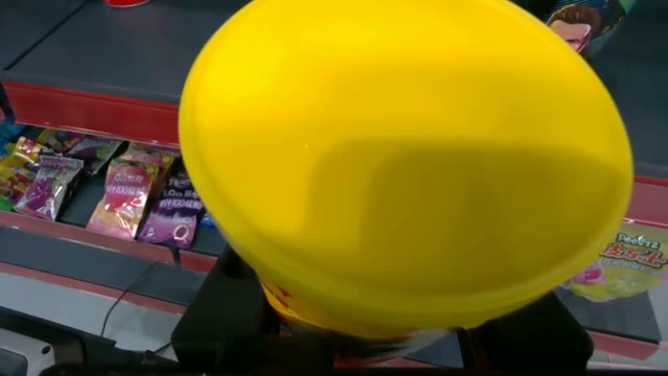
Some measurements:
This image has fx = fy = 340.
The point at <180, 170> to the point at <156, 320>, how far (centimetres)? ~58.0 centimetres
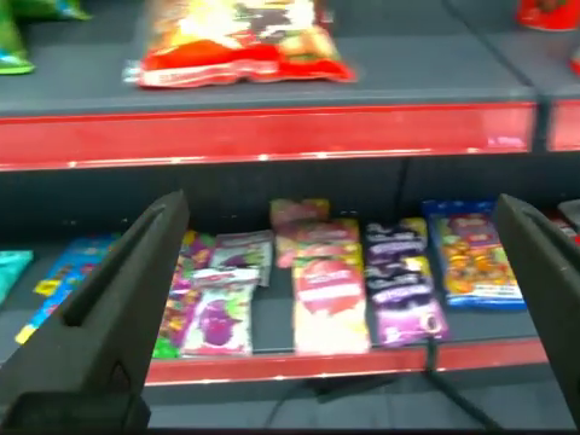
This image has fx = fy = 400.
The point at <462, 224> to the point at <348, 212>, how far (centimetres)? ~21.4 centimetres
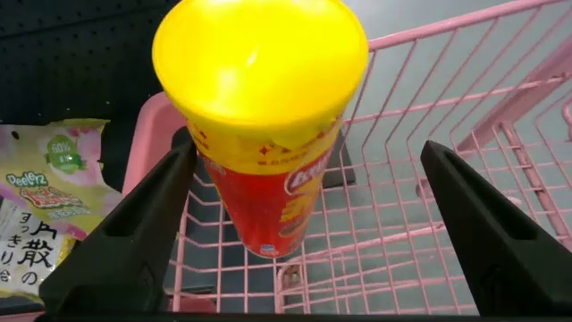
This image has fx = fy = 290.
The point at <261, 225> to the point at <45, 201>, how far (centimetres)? ~26.5 centimetres
